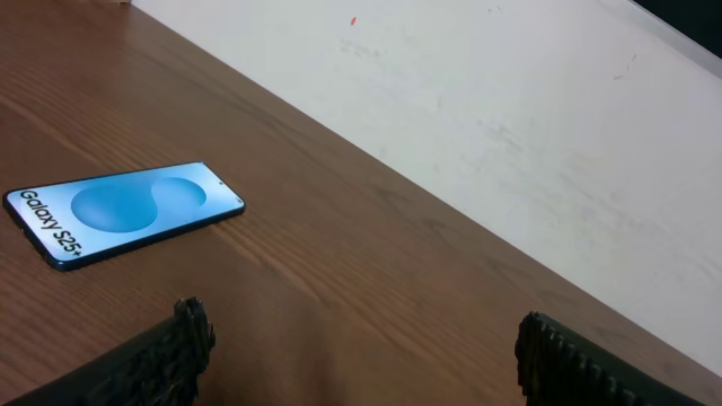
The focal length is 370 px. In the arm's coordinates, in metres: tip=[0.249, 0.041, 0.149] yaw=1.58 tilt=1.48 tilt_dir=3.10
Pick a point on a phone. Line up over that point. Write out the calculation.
Phone: pixel (88, 219)
Spot straight below the gripper: below the picture
Error right in the picture: about -0.140 m
Error up in the picture: about 0.152 m
Picture right, in the arm's axes = (cos(yaw), sin(yaw)) = (cos(1.58), sin(1.58)) = (-0.009, 1.000)
Picture up, in the arm's axes = (-sin(yaw), cos(yaw)) = (-1.000, -0.009)
Move = error right * picture right + error up * picture up = -0.140 * (-0.009, 1.000) + 0.152 * (-1.000, -0.009) = (-0.151, -0.141) m
New position = tip + move = (0.249, 0.041) + (-0.151, -0.141) = (0.098, -0.100) m
Distance to move = sqrt((-0.151)^2 + (-0.141)^2) = 0.207 m
Lined up to begin with (within 0.02 m)? 0.207 >= 0.02, so no
